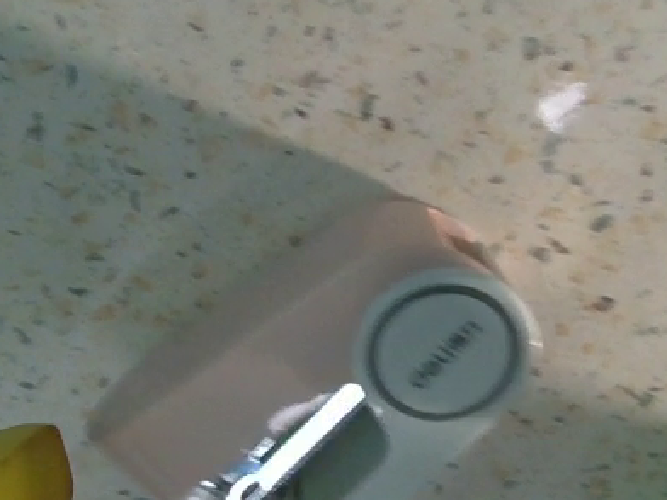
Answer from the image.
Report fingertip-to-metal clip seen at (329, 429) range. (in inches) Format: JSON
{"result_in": 0.4}
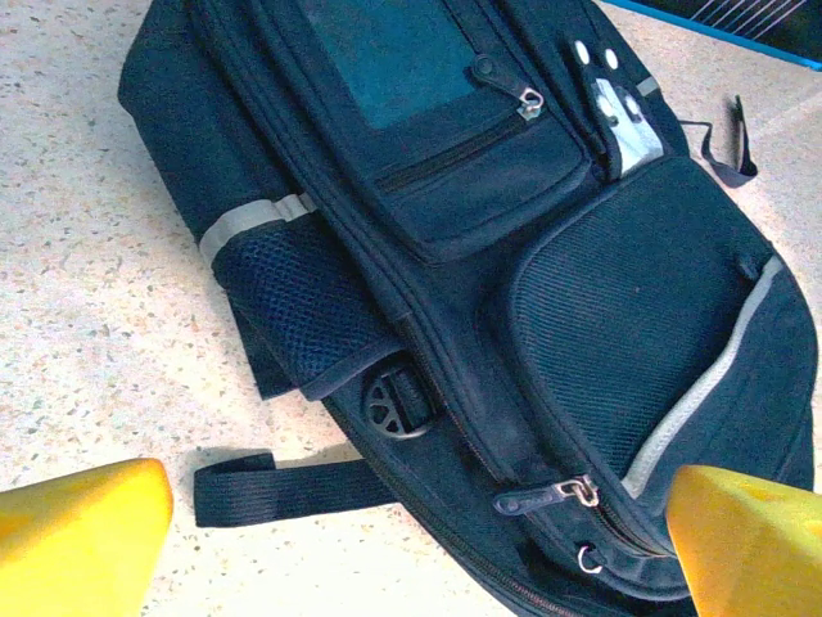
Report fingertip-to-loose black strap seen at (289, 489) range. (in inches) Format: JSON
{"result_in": 7.1}
